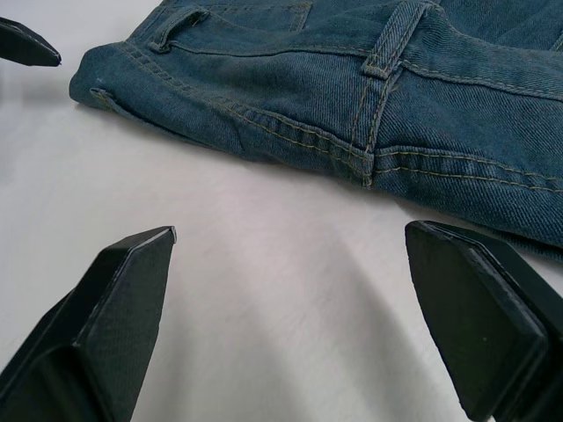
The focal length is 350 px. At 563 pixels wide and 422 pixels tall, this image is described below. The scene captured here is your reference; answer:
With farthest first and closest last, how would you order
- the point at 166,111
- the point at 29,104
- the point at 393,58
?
the point at 29,104
the point at 166,111
the point at 393,58

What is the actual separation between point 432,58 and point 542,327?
13.3 centimetres

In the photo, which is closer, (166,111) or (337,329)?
(337,329)

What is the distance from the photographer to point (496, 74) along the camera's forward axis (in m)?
0.14

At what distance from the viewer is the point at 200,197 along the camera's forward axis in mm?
186

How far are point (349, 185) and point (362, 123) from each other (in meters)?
0.03

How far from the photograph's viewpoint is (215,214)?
176 mm

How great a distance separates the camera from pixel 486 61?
0.468ft

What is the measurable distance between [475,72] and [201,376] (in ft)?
0.54

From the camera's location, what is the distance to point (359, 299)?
5.15 inches

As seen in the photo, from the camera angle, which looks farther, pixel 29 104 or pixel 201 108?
pixel 29 104

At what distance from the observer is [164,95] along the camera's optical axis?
21.0cm

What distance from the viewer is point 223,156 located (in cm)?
20.0

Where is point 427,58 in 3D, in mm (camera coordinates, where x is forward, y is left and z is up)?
(153, -65, 67)

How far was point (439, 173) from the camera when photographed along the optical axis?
133 mm

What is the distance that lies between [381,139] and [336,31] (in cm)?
6.9

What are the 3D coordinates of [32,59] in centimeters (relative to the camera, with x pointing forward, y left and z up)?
(23.7, 17.4, 10.4)

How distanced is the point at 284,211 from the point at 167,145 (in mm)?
104

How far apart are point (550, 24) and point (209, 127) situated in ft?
0.61

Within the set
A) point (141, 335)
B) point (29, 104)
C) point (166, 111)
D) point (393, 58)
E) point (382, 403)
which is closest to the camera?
point (141, 335)

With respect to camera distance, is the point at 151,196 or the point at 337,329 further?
the point at 151,196

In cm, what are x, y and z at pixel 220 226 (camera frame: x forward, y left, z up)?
(17.0, 3.1, -0.9)

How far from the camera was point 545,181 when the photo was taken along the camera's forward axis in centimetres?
12.2
